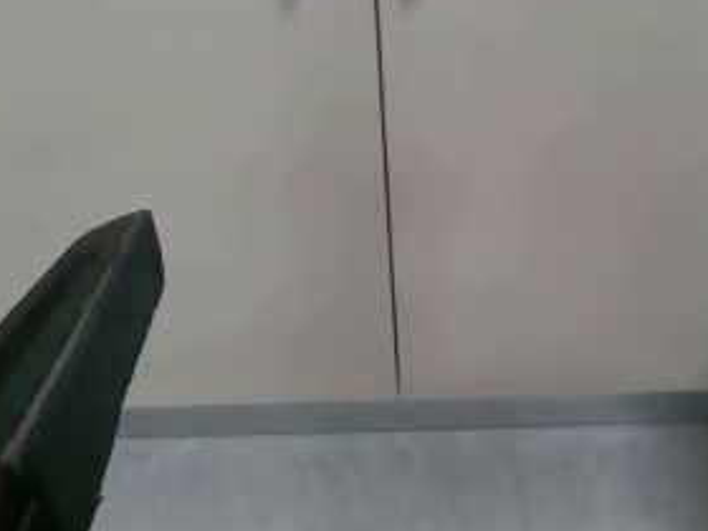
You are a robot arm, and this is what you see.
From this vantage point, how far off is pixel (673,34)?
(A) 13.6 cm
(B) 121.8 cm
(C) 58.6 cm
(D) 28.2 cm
C
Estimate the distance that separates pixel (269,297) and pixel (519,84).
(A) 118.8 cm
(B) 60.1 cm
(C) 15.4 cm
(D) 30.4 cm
D
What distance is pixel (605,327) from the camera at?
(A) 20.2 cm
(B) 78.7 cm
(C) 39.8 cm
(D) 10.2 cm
B
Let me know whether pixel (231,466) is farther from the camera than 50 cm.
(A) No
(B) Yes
B
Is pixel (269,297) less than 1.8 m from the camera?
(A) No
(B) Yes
B
